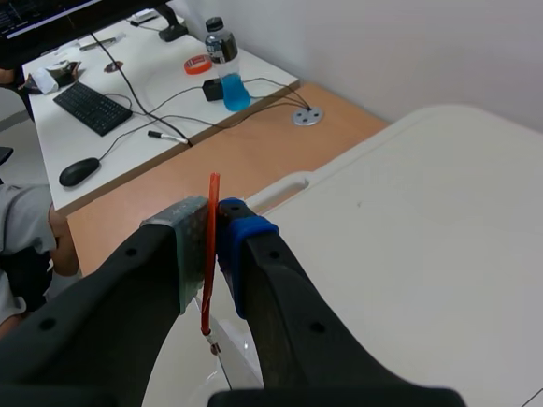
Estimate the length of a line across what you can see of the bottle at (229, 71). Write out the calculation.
True size ~ 22.4 cm
Endpoints: (212, 17), (241, 108)
Apparent size = sqrt((241 - 212)**2 + (108 - 17)**2) = 96 px
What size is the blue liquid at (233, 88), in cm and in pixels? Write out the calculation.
True size ~ 9.0 cm
Endpoints: (229, 75), (240, 110)
Apparent size = sqrt((240 - 229)**2 + (110 - 75)**2) = 37 px
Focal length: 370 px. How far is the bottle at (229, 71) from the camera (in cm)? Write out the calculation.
Depth = focal length * true size / apparent size = 370 * 22.4 / 96 = 86.3 cm
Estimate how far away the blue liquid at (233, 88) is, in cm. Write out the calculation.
Depth = focal length * true size / apparent size = 370 * 9.0 / 37 = 90.0 cm
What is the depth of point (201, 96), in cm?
103.3
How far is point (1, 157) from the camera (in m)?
1.427
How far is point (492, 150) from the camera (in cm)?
38.7
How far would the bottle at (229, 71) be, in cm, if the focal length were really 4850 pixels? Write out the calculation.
Depth = focal length * true size / apparent size = 4850 * 22.4 / 96 = 1131.7 cm
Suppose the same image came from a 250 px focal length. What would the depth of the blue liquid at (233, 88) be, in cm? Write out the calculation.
Depth = focal length * true size / apparent size = 250 * 9.0 / 37 = 60.8 cm
